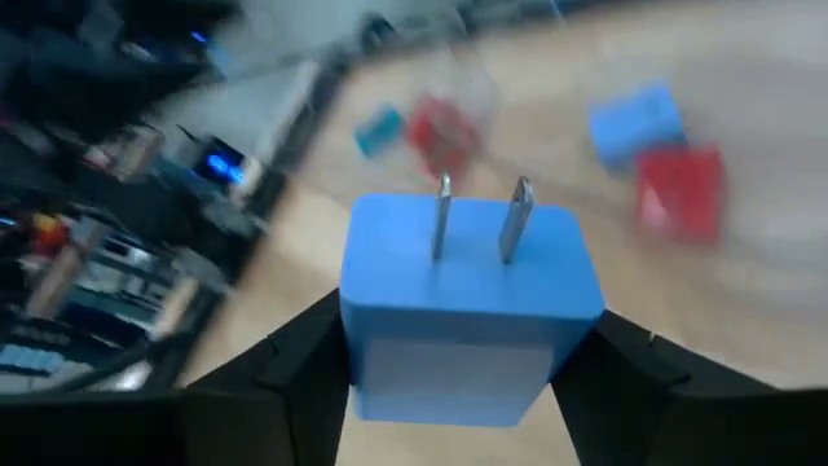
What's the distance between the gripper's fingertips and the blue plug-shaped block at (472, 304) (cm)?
3.6 cm
